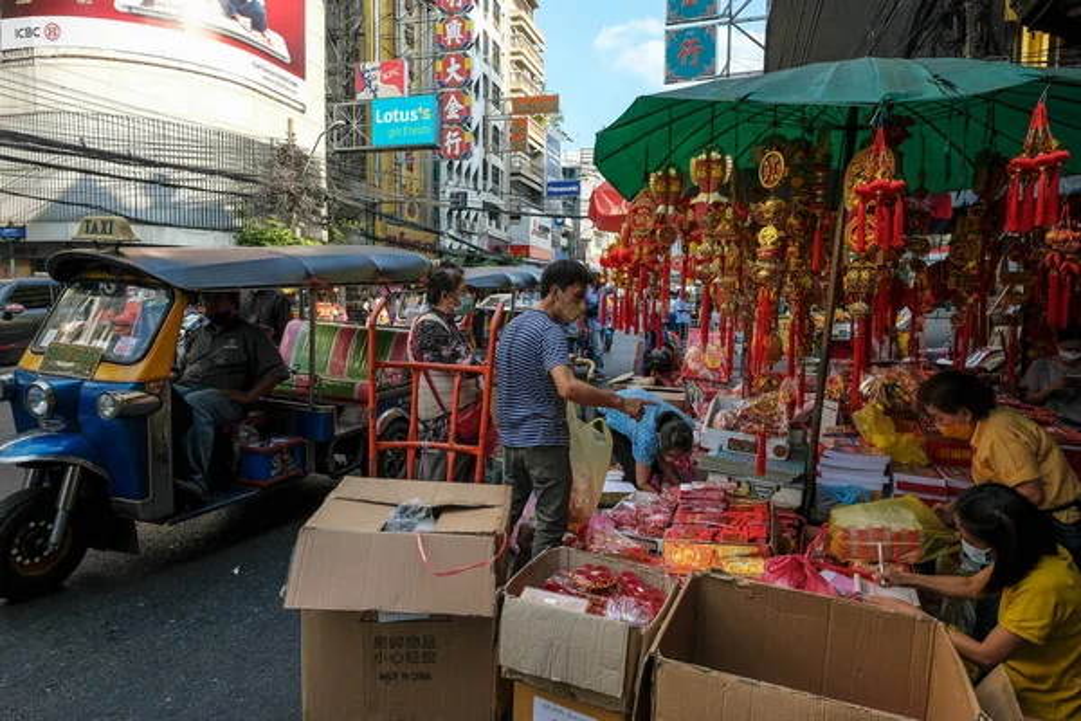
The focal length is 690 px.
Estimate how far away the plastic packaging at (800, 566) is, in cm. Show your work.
Endpoints: (765, 561), (839, 595)
Physical size ≈ 28.7 cm
Apparent size = sqrt((839 - 765)^2 + (595 - 561)^2) = 81 px
Depth = focal length * physical size / apparent size = 690 * 28.7 / 81 = 244.5 cm
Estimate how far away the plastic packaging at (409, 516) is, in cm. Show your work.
Endpoints: (386, 520), (436, 521)
Physical size ≈ 18.0 cm
Apparent size = sqrt((436 - 386)^2 + (521 - 520)^2) = 50 px
Depth = focal length * physical size / apparent size = 690 * 18.0 / 50 = 248.4 cm
